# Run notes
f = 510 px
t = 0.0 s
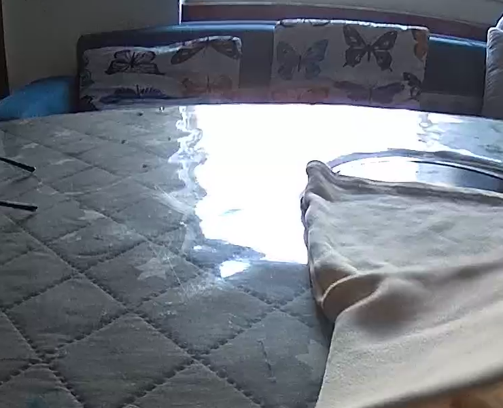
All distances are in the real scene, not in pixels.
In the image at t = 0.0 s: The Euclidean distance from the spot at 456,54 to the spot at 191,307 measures 78.8 in.
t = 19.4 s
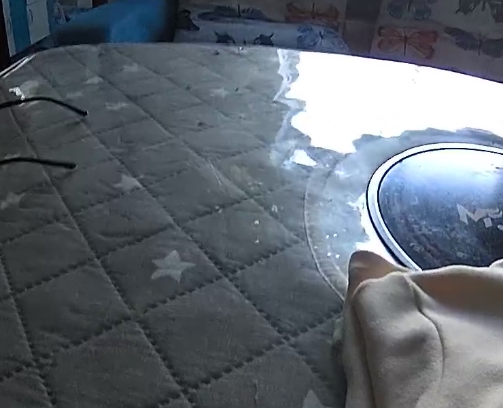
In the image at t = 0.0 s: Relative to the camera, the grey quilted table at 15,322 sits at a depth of 9.5 in.
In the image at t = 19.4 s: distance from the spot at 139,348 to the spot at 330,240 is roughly 5.0 in
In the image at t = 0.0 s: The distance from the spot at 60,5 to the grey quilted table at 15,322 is 79.4 in.
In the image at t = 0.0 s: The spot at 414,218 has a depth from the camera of 13.9 in.
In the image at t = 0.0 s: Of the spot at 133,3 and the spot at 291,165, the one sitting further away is the spot at 133,3.
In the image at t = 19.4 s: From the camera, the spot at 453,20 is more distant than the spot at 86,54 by 38.6 in.
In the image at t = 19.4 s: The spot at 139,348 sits 8.7 in from the camera.
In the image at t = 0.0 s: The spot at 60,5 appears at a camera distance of 75.0 in.
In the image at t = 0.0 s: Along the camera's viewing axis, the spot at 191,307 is 9.9 in out.
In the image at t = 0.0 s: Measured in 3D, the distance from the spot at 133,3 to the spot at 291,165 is 69.8 in.
